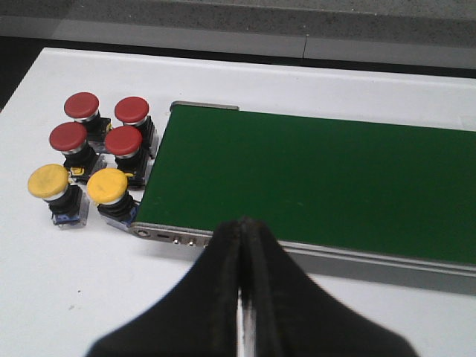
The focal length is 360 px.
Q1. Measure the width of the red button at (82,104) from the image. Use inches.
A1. It measures about 1.5 inches.

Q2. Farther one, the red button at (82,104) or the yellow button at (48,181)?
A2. Probably the red button.

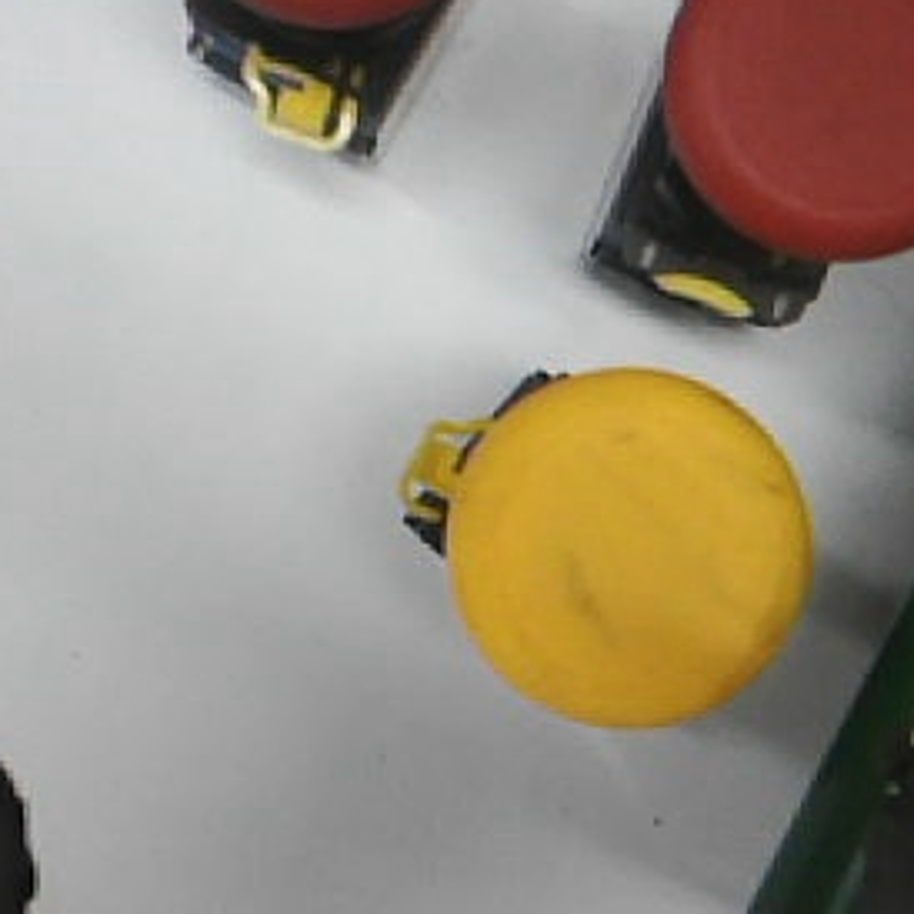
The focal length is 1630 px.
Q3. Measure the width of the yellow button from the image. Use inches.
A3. It measures about 1.5 inches.

